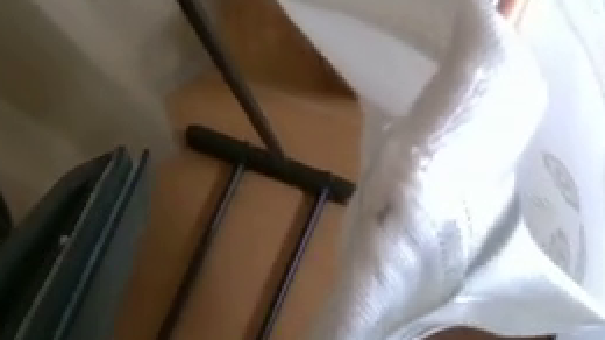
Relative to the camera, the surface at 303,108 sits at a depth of 1377 mm.
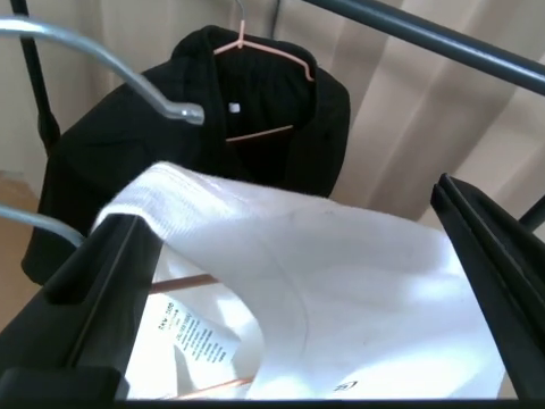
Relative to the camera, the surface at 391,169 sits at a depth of 708 mm.
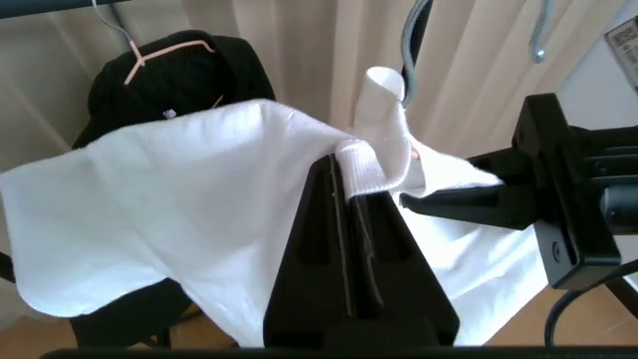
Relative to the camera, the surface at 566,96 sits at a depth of 1130 mm.
